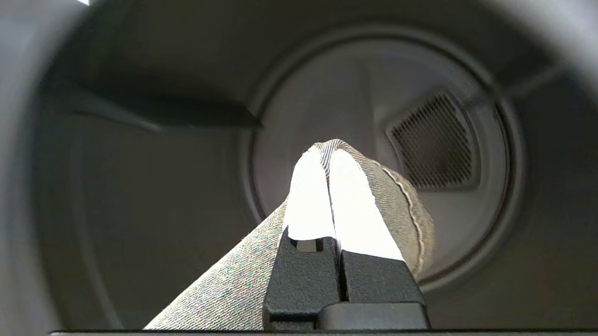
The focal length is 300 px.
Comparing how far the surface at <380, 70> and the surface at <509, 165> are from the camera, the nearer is the surface at <509, 165>.
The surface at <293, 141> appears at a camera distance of 32 inches.
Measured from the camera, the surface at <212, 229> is 27 inches away.
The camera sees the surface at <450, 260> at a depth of 27 inches.
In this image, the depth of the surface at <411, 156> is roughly 28 inches.
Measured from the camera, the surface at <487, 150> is 25 inches away.
